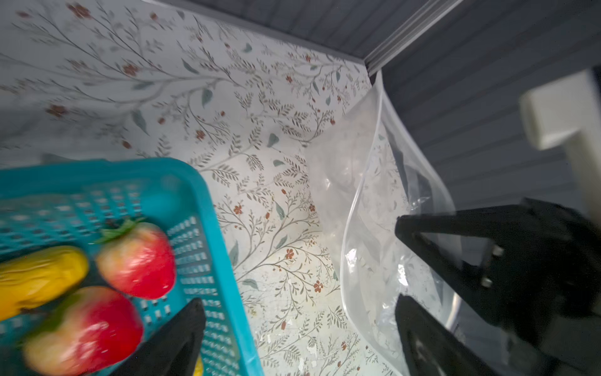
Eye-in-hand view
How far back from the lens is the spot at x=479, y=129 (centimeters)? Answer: approximately 49.9 cm
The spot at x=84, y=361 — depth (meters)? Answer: approximately 0.164 m
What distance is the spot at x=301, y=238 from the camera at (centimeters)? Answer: approximately 36.0 cm
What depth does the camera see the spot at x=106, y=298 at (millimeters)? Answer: approximately 181 mm
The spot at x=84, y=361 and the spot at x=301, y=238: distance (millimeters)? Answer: approximately 264 mm
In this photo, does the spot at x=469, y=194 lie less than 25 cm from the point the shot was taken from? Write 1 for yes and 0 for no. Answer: 0
